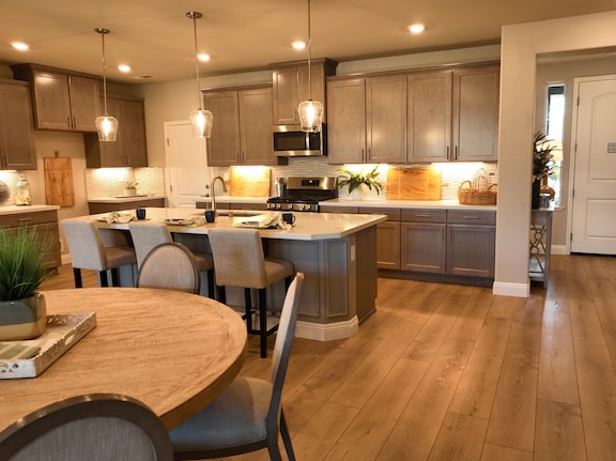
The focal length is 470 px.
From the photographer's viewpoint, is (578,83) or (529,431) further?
(578,83)

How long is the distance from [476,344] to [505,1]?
2669mm

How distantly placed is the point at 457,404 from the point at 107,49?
4.82m

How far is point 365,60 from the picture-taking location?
5.70 m

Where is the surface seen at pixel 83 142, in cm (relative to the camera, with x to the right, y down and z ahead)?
(-318, -125, 672)

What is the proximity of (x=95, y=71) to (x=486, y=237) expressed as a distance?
5245 mm

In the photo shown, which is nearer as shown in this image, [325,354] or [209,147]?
[325,354]

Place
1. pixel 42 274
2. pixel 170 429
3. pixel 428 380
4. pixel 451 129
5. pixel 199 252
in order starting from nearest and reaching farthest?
1. pixel 170 429
2. pixel 42 274
3. pixel 428 380
4. pixel 199 252
5. pixel 451 129

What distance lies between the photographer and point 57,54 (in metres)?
5.20

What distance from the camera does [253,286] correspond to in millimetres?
3130

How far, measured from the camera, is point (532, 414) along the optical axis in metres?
2.42

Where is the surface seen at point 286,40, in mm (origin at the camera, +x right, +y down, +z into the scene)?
(-221, -1937, 4750)

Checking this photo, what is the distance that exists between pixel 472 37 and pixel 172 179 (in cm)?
467

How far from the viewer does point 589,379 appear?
2.78m

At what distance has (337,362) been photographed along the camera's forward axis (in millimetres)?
3120

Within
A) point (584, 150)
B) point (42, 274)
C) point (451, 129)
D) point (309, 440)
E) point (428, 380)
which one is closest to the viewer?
point (42, 274)

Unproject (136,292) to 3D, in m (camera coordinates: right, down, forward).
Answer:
(-0.78, 0.28, 2.17)

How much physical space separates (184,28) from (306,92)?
1.82 m

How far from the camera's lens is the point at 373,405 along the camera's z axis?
2559mm

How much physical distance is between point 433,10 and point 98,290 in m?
3.36

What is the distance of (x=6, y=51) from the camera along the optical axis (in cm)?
510

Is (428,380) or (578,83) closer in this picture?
(428,380)

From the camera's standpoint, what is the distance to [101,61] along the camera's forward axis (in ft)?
18.4
